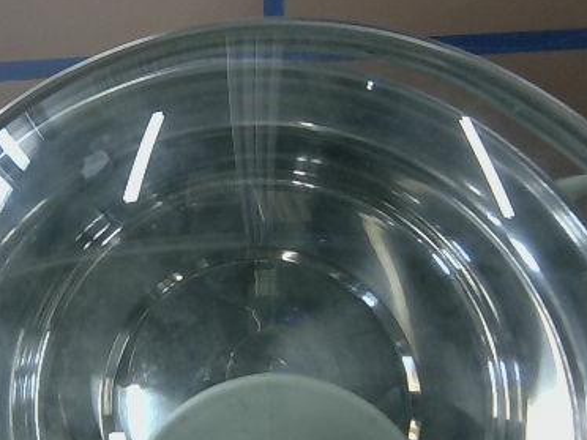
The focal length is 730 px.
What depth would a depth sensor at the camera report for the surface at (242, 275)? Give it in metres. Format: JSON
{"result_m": 0.245}

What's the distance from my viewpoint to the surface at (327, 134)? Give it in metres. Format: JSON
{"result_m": 0.221}

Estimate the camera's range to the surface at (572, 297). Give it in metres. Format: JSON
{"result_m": 0.213}

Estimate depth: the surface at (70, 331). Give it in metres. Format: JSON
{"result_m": 0.234}

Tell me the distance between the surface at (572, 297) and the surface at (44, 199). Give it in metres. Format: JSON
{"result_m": 0.156}

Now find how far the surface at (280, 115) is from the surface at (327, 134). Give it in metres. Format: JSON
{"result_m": 0.015}

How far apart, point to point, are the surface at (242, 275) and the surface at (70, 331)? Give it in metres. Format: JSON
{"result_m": 0.060}

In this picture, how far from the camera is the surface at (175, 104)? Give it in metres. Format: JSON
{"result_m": 0.214}

